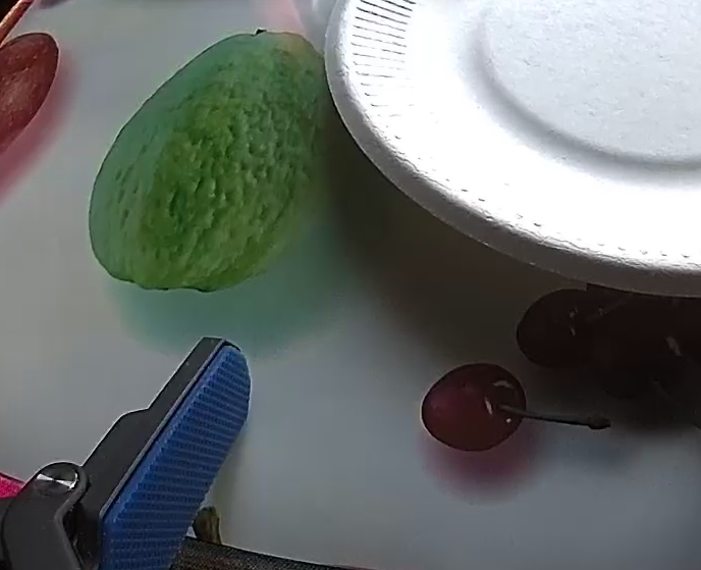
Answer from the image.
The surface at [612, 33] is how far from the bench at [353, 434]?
13.0 cm
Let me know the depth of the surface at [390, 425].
11.6 cm
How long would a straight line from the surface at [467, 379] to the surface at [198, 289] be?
6.3 cm
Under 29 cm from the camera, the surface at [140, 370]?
yep
